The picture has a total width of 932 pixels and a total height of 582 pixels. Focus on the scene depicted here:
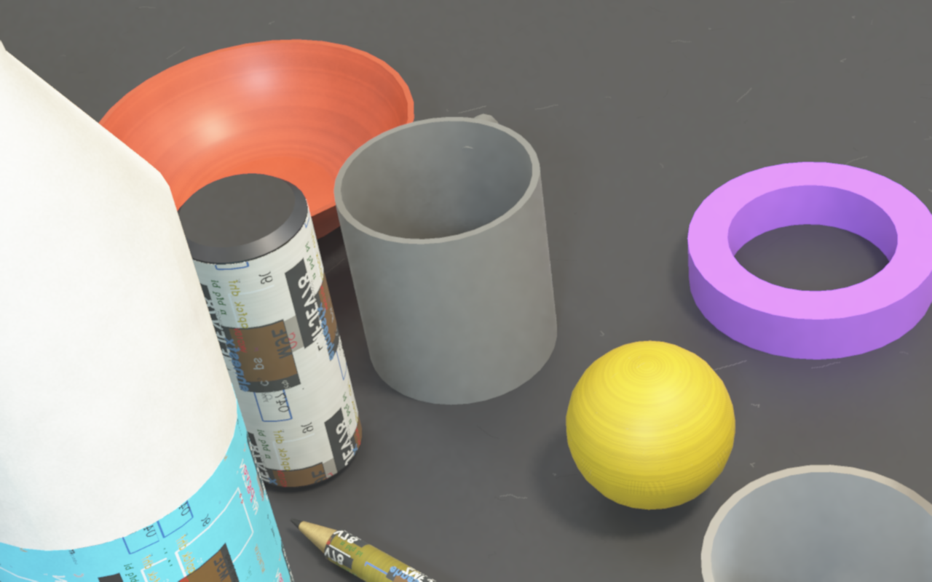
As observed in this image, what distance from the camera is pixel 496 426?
64.9 cm

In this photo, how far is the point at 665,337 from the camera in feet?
2.22

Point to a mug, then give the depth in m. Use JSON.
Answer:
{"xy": [452, 287], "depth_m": 0.616}

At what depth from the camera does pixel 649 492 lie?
0.57m

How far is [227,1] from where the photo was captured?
95.7 centimetres

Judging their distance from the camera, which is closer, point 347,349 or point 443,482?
point 443,482

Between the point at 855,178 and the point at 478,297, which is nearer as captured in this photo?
the point at 478,297

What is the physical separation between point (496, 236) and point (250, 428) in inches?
5.04

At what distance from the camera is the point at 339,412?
618 millimetres

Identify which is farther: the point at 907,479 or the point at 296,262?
the point at 907,479

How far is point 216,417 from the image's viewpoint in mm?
432

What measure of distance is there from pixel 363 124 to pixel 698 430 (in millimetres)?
311

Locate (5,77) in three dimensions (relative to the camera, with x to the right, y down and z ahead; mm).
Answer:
(-113, -52, 364)

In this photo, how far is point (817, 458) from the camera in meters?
0.61

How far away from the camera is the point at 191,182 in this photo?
0.80 meters

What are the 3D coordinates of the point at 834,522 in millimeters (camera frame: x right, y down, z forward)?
(123, 77, 498)

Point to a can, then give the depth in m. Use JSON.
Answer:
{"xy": [274, 325], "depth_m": 0.571}

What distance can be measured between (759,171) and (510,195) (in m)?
0.13

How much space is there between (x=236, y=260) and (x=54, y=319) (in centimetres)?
17.9
